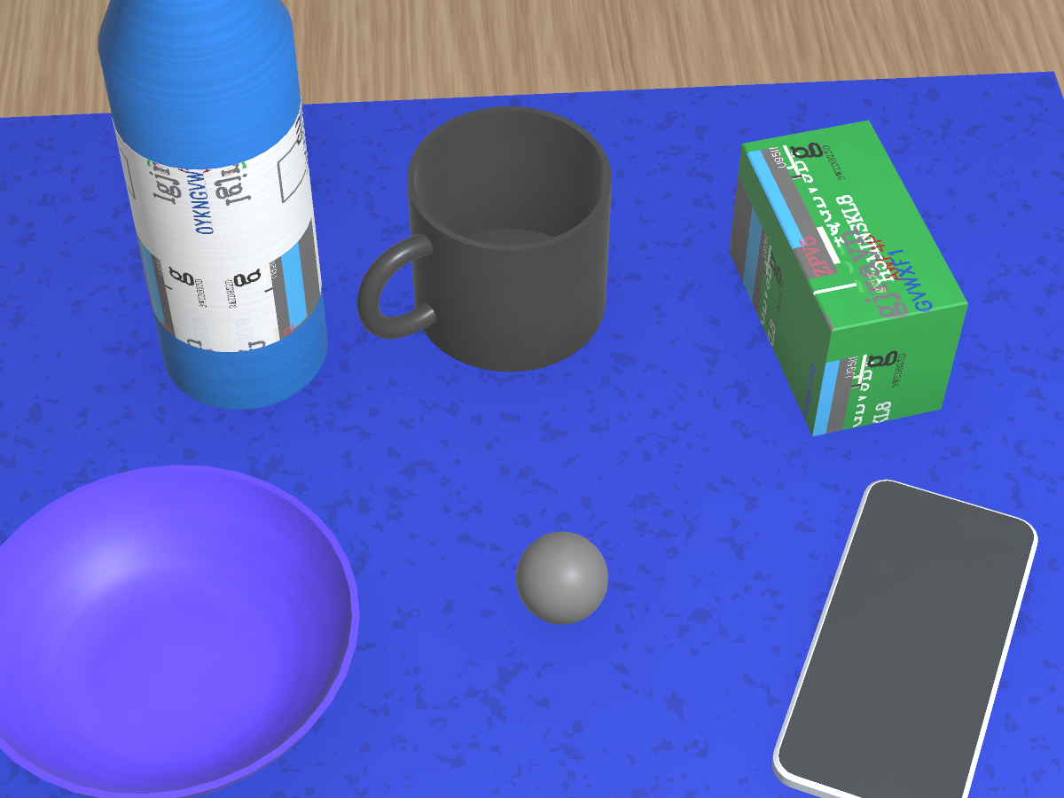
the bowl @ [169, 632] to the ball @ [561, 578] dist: 0.164 m
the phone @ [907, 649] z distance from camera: 0.819 m
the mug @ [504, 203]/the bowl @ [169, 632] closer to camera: The bowl
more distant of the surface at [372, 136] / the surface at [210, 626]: The surface at [372, 136]
